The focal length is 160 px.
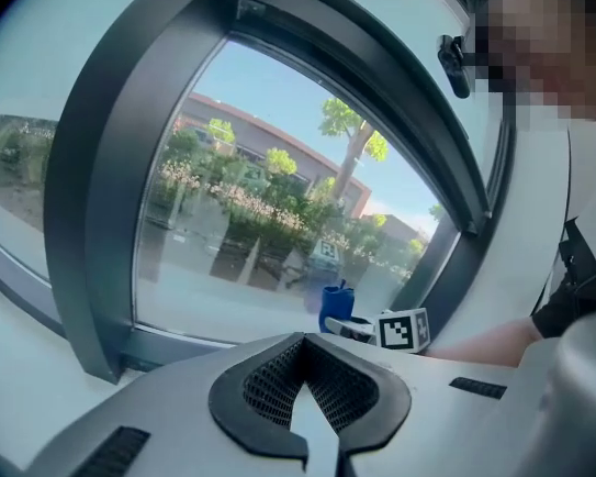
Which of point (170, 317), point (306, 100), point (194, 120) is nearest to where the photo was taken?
point (194, 120)

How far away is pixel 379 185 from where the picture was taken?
0.35 metres

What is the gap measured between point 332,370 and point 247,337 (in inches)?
14.94

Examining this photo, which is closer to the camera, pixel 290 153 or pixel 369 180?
pixel 290 153

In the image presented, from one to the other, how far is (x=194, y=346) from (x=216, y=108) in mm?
473

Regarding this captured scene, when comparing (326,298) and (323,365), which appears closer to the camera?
(323,365)

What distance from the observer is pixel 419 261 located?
1.679ft

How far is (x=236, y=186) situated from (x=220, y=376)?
0.27 m

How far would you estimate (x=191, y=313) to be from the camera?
1.008 ft

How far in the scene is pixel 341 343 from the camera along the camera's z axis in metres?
0.09

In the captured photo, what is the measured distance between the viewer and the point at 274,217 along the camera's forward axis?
305mm

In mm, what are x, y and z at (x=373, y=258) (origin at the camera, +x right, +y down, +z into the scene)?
(208, 54, 428)

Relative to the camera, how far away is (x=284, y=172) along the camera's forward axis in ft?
0.93

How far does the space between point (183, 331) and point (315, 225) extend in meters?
0.39

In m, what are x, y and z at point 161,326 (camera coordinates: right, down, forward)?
(-0.316, 0.197, 0.289)

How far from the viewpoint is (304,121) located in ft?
0.86

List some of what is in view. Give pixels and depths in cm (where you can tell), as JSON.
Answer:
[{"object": "glass", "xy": [252, 203]}, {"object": "blue cloth", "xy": [337, 301], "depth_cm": 32.9}]

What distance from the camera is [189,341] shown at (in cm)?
30.0
